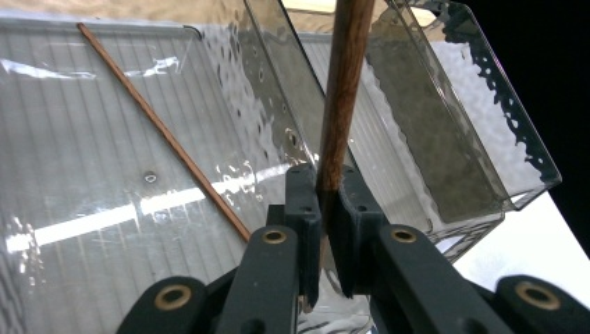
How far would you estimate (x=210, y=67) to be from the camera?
0.261 metres

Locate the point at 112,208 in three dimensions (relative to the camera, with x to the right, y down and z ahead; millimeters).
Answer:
(-114, 25, 186)

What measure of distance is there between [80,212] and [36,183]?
0.091ft

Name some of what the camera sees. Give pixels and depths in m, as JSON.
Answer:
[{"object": "dark wooden chopstick", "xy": [334, 105], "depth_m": 0.073}]

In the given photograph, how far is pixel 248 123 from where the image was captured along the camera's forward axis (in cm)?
23.4

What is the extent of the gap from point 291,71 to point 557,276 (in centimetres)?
48.9

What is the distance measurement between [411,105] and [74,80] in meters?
0.305

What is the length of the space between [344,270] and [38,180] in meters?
0.186

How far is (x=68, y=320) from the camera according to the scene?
0.158 meters

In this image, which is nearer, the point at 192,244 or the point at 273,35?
the point at 192,244

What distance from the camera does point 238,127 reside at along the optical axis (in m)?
0.247

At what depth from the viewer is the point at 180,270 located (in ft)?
0.634

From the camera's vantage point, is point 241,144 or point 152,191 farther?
point 241,144

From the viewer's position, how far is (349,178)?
0.099m

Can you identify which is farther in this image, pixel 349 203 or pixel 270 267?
pixel 349 203

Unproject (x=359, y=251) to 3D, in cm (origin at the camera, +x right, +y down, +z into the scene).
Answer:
(1.7, 2.2, 7.7)

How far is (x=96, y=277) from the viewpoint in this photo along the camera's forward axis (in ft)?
0.559

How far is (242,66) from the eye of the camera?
0.224m
